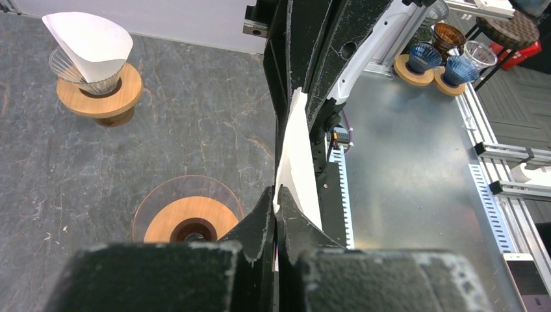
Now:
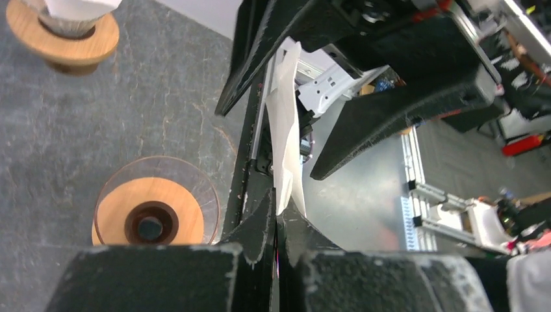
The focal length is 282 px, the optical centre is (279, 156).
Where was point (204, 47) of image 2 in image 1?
[225, 68]
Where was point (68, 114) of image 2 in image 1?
[123, 158]
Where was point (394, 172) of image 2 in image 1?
[455, 139]
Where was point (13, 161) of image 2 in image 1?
[90, 206]
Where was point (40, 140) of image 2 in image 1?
[106, 185]
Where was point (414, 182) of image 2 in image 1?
[481, 144]
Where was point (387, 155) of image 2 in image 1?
[442, 122]
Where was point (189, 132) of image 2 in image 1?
[225, 149]
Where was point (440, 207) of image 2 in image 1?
[523, 166]
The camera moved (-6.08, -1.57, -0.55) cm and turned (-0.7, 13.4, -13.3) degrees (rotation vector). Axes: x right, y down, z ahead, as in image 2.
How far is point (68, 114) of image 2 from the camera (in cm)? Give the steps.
In image 1: (123, 158)
Lens distortion: small
With the camera's turn undone = (123, 158) rotated by (0.7, -13.4, 13.3) degrees = (28, 103)
Parallax in x = 28 - 68 = -40 px
Pixels from centre = 28 - 279 = -251 px
Depth = (focal length * move right - pixels from centre * move ahead) / parallax = (282 * (-6.08) - (-251) * (-0.55)) / (-40) = (-1714.56 - 138.05) / (-40) = -1852.61 / (-40) = 46.3 cm
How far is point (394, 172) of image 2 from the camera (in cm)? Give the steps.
In image 1: (455, 139)
Lens distortion: small
With the camera's turn undone = (455, 139) rotated by (0.7, -13.4, 13.3) degrees = (374, 167)
Parallax in x = 374 - 394 = -20 px
Pixels from centre = 374 - 279 = 95 px
Depth = (focal length * move right - pixels from centre * move ahead) / parallax = (282 * (-6.08) - 95 * (-0.55)) / (-20) = (-1714.56 - (-52.25)) / (-20) = -1662.31 / (-20) = 83.1 cm
